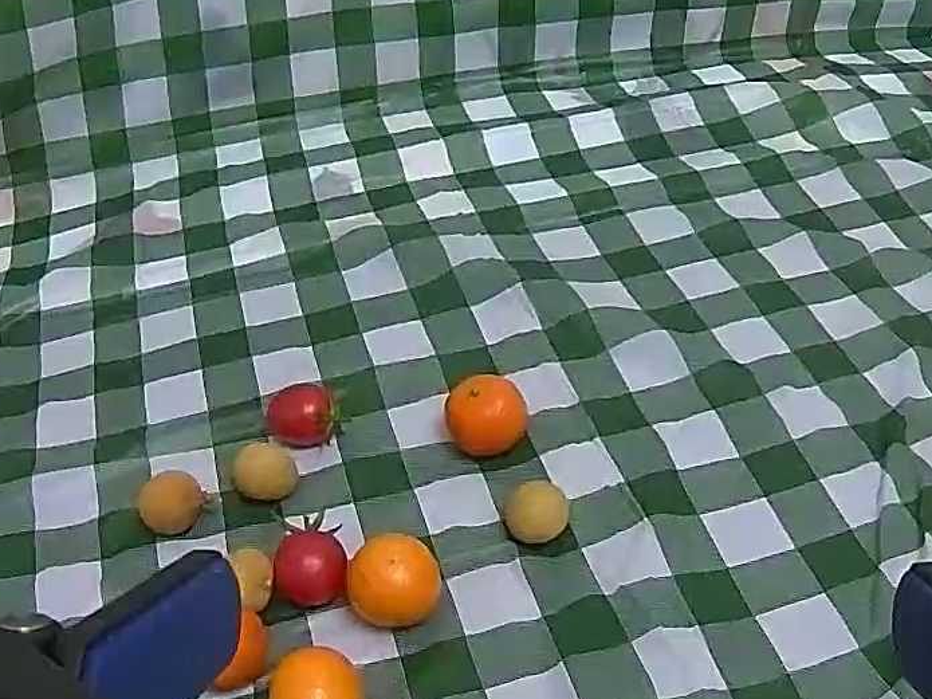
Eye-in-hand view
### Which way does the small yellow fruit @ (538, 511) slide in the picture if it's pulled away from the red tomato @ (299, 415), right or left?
right

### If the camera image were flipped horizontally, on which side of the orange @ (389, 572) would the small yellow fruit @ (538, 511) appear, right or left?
left

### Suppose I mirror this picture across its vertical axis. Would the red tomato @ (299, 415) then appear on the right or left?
right

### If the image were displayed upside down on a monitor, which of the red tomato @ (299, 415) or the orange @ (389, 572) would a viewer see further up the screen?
the orange

